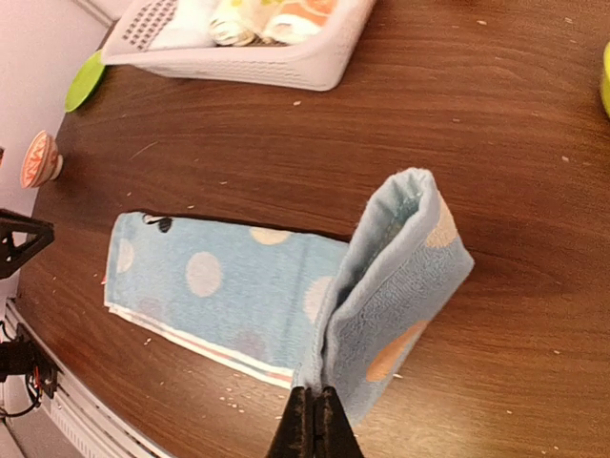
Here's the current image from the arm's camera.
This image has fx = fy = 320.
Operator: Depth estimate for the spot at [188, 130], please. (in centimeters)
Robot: 36.9 cm
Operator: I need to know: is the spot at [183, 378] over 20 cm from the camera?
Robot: yep
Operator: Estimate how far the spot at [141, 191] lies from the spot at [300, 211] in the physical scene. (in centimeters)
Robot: 22.8 cm
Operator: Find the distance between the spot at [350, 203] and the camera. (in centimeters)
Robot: 27.6 cm
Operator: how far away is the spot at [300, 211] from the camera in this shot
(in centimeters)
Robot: 29.2 cm
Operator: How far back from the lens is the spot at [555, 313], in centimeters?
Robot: 19.7 cm
